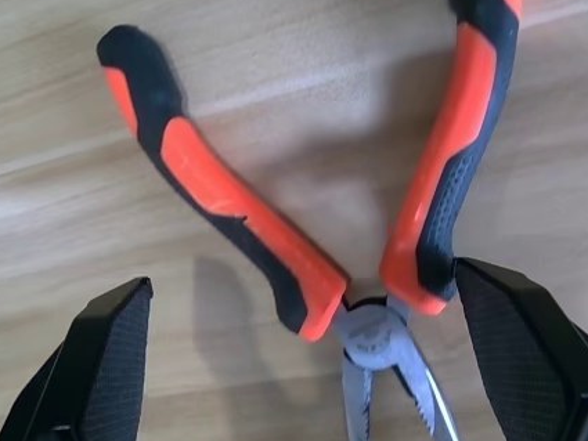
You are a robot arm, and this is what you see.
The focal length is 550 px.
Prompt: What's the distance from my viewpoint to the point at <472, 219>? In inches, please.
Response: Roughly 5.8 inches.

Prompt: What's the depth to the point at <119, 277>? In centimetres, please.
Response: About 16.8 centimetres.

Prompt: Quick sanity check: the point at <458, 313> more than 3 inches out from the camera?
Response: yes

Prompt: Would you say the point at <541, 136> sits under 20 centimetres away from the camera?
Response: yes

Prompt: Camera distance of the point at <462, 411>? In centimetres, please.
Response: Roughly 15.3 centimetres from the viewpoint.

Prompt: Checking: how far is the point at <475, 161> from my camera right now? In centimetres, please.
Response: Maybe 13.2 centimetres.

